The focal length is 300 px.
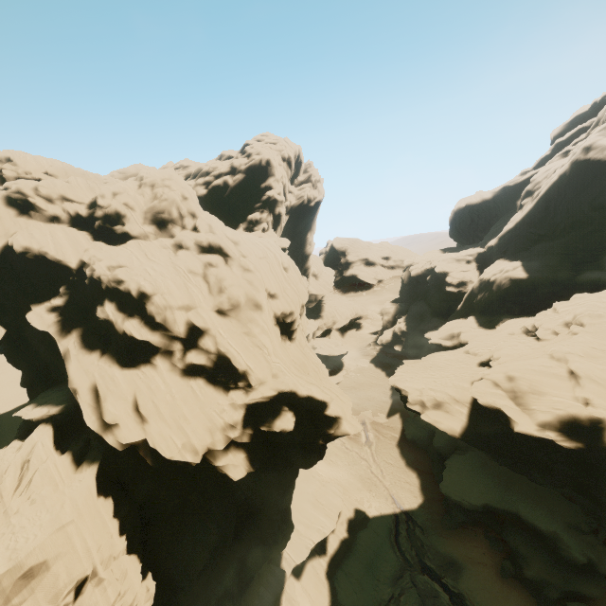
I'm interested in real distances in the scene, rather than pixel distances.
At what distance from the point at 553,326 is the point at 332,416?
90.6 ft

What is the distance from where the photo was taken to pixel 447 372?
3469cm

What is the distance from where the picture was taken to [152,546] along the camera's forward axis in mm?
21938

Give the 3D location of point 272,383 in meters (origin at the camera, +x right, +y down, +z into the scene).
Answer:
(-2.63, 6.85, 25.94)

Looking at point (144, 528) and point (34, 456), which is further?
point (144, 528)

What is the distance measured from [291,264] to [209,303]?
13.3 m

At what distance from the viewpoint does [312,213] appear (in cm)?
6381

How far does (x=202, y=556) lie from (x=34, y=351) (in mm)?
25278

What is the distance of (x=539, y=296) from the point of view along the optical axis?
4425 centimetres

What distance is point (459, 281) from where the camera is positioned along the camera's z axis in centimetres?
5697

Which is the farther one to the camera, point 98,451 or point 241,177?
point 241,177

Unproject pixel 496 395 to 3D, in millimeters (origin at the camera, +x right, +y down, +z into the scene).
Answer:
(17494, 8341, 27375)

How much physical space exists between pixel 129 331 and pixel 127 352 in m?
1.85

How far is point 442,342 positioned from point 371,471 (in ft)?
73.9

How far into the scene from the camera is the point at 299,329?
3756 cm

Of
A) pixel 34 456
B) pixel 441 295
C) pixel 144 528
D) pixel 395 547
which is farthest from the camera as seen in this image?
pixel 441 295

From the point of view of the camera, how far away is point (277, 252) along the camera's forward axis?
37781 mm

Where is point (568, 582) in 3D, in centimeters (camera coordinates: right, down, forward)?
(2241, 2361, 2556)

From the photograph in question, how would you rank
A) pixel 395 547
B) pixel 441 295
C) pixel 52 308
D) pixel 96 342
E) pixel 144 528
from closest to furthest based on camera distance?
pixel 144 528, pixel 96 342, pixel 52 308, pixel 395 547, pixel 441 295

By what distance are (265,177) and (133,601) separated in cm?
5057

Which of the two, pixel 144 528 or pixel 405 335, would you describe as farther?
pixel 405 335

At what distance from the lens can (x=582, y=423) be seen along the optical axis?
23.0 meters

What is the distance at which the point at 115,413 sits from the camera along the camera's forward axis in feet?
74.5
